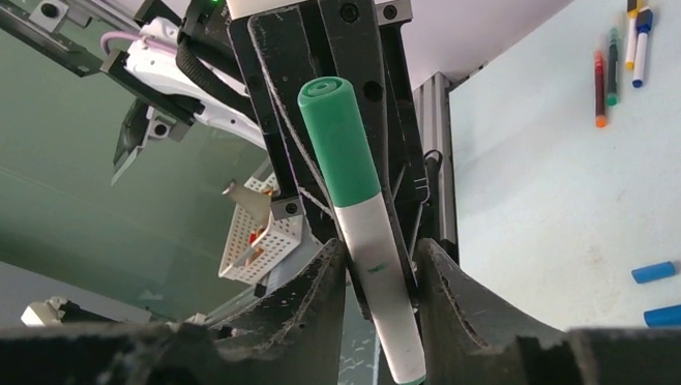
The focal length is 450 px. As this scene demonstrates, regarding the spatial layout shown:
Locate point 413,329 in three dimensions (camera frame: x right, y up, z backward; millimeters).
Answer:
(24, -45, -144)

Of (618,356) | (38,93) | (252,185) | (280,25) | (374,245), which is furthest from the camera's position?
(38,93)

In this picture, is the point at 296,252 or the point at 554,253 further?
the point at 296,252

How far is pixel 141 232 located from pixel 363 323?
142.3cm

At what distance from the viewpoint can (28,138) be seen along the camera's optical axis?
1.51 m

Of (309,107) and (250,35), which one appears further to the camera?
(250,35)

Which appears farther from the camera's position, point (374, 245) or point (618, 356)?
point (374, 245)

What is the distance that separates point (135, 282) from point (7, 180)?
0.66m

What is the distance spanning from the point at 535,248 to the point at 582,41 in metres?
0.29

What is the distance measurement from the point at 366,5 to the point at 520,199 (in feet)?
1.33

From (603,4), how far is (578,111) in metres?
0.17

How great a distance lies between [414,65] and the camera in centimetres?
81.7

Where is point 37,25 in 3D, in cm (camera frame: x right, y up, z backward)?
(-48.4, 26.9, -75.7)

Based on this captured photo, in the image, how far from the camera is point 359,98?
0.569 feet

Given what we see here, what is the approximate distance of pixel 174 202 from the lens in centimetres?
169.3

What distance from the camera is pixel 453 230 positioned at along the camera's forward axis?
592 mm

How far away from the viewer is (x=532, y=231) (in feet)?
1.57

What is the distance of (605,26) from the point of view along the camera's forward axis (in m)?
0.53

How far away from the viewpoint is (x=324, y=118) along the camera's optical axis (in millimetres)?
95

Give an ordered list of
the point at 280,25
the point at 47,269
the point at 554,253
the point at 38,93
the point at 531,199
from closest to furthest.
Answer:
the point at 280,25, the point at 554,253, the point at 531,199, the point at 38,93, the point at 47,269

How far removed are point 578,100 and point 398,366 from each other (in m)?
0.48

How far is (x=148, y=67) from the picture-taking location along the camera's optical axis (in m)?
0.44

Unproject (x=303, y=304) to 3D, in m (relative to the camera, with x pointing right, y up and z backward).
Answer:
(-0.007, -0.022, -0.089)
